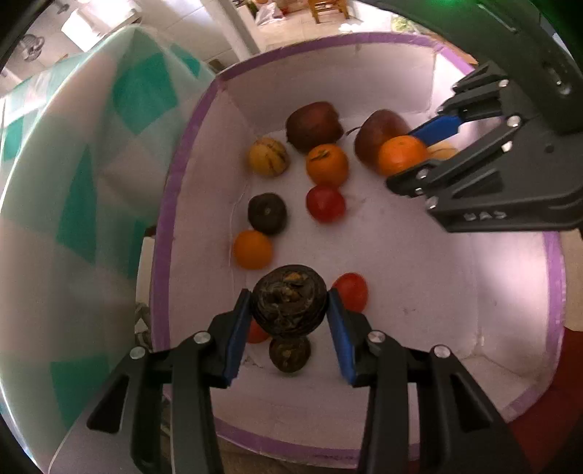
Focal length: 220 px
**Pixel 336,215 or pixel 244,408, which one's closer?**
pixel 244,408

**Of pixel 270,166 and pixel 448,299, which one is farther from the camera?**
pixel 270,166

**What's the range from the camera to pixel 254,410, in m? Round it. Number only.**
0.12

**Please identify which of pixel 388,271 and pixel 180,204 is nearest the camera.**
pixel 180,204

